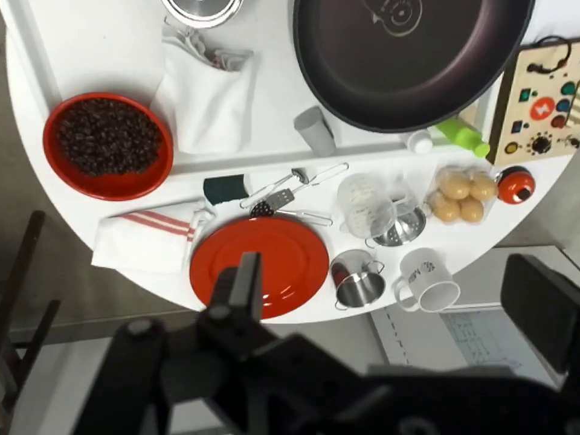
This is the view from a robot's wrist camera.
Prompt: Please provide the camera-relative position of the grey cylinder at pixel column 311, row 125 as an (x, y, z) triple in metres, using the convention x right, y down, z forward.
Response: (0.021, -0.132, 0.639)

